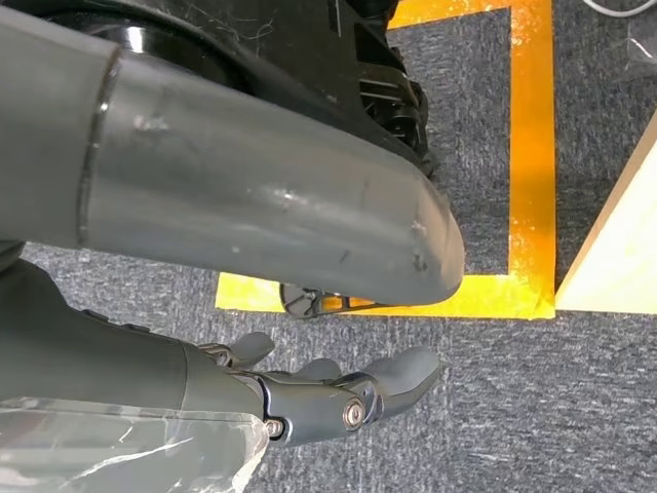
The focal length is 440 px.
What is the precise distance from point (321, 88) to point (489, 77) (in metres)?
0.710

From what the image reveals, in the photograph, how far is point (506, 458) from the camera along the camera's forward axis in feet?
2.054

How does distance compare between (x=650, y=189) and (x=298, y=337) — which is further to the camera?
(x=298, y=337)

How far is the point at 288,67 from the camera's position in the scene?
0.220 m

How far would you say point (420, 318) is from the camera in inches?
28.82

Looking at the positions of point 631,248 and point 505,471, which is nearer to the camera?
point 631,248

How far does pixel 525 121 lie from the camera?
2.565 feet

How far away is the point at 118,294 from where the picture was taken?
96.7 centimetres

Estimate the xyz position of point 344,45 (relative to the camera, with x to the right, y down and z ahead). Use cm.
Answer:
(1.0, -12.3, 27.1)

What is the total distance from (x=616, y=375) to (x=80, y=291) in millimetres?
1057

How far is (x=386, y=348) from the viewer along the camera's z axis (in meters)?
0.735

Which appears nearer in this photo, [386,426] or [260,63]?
[260,63]

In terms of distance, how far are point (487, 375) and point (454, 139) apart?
1.380 feet

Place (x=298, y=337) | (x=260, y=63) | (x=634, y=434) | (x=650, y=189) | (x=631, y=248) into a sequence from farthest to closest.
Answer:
(x=298, y=337), (x=634, y=434), (x=631, y=248), (x=650, y=189), (x=260, y=63)

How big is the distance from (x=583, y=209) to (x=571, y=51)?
30.5cm

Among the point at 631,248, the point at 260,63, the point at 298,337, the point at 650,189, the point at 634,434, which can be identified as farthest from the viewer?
the point at 298,337

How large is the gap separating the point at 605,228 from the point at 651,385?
1.289ft

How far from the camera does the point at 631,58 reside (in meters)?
0.756

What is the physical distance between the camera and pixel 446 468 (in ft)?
2.130

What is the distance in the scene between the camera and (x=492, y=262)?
0.721 metres

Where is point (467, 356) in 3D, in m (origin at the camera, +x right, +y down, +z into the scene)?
(0.216, 0.172, 0.687)

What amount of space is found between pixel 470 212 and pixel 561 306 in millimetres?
210

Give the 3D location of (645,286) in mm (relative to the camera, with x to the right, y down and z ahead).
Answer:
(346, 43, 485)
